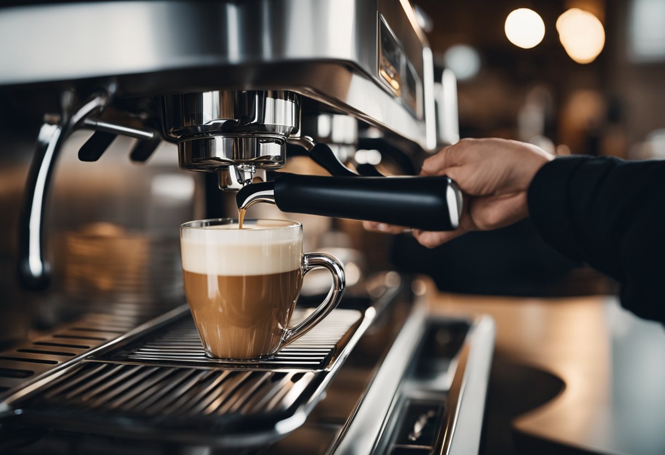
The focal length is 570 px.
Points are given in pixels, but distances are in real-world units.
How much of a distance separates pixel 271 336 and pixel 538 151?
0.98ft

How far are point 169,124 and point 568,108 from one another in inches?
182

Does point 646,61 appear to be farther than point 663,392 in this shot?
Yes

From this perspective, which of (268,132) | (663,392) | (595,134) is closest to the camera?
(268,132)

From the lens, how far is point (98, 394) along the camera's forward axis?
358 millimetres

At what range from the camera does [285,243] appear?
0.43 meters

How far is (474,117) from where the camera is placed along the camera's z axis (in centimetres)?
448

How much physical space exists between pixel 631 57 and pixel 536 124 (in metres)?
0.89

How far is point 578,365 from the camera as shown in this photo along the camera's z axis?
0.79m

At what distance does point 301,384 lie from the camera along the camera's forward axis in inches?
14.4

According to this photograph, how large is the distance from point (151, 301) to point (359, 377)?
10.0 inches

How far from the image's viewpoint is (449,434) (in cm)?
45

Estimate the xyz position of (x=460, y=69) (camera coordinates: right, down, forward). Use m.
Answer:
(1.01, -1.24, 4.49)

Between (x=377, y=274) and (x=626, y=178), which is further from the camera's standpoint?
(x=377, y=274)

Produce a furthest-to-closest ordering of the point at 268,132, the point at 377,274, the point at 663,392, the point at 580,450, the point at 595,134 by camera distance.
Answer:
the point at 595,134, the point at 377,274, the point at 663,392, the point at 580,450, the point at 268,132

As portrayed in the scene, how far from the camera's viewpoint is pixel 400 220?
38 cm

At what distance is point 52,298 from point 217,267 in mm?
264

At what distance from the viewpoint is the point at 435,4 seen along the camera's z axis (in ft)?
13.9

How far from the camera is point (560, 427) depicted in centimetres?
59

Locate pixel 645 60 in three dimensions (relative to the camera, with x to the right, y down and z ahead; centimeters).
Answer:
(239, -128, 436)

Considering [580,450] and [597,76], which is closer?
[580,450]

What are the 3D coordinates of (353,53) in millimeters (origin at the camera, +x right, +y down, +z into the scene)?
(12, -103, 338)

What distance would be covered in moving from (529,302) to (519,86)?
369 cm
